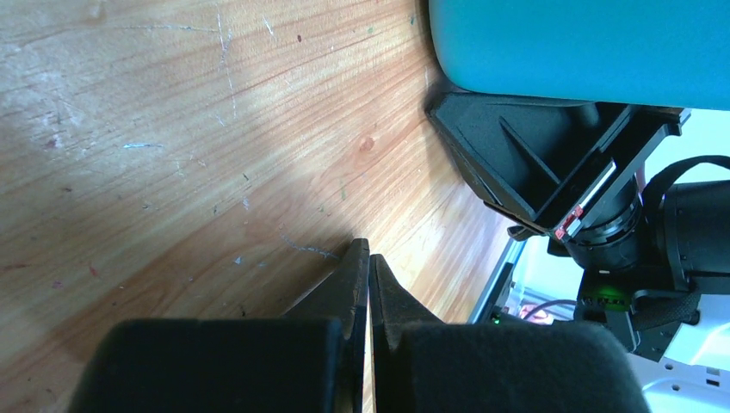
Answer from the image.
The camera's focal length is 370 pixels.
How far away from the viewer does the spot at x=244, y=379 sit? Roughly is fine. Estimated at 3 centimetres.
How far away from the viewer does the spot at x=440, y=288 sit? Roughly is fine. Estimated at 27 centimetres.
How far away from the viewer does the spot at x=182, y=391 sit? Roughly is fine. Estimated at 3 centimetres.
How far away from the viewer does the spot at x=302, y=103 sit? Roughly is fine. Estimated at 10 centimetres.
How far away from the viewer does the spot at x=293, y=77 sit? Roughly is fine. Estimated at 10 centimetres.
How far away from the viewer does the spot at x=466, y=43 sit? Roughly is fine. Estimated at 14 centimetres.
